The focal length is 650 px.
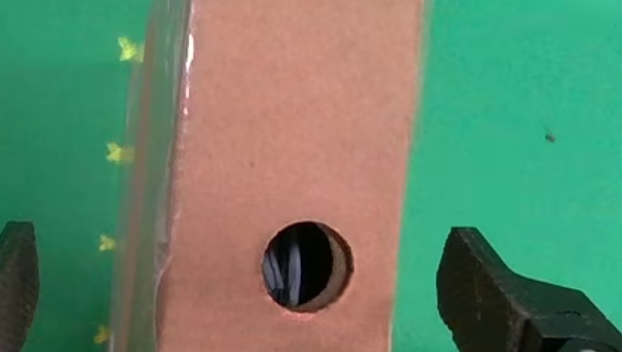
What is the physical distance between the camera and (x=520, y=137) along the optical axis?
0.411m

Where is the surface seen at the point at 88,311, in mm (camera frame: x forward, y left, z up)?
(351, 126, -77)

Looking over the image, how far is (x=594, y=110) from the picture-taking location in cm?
42.2

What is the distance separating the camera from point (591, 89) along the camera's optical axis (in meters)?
0.421

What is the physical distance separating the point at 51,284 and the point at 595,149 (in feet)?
1.087

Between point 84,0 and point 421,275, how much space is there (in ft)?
0.826

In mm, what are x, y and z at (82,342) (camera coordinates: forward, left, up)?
(349, 129, -95)

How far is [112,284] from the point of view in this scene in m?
0.354

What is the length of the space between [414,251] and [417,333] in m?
0.049

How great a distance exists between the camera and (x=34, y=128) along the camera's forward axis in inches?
13.67

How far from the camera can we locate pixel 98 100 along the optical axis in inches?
13.98

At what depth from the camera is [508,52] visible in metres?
0.410

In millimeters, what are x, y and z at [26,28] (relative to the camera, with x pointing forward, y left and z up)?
(346, 159, 83)

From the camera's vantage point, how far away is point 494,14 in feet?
1.341

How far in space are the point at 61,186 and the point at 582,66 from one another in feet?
1.033

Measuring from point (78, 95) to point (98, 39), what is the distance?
0.034 meters

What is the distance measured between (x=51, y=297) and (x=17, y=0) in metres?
0.168

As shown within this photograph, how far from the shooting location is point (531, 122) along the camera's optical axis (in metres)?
0.413
